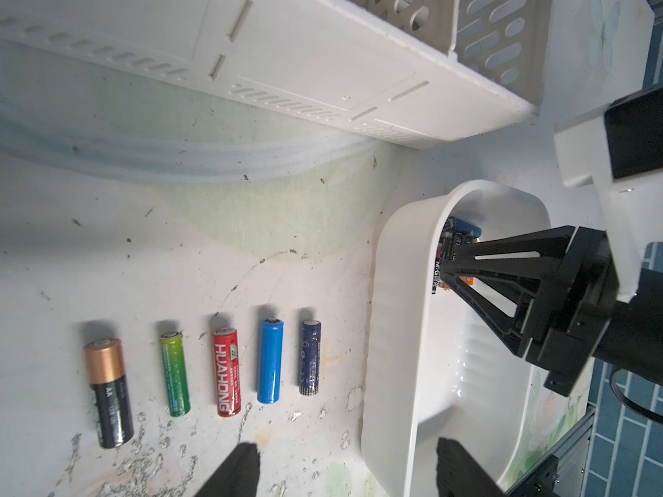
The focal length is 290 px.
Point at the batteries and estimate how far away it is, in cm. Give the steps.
Position in the image: (226, 371)
Endpoints: (224, 328), (230, 417)
Size in the image = √((230 - 224)² + (417 - 328)²) = 89 px
True size ≈ 5.0 cm
Depth = focal length · true size / size in the image = 290 · 5.0 / 89 = 16.3 cm
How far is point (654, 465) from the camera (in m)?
0.561
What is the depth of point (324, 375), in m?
0.220
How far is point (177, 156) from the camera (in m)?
0.147
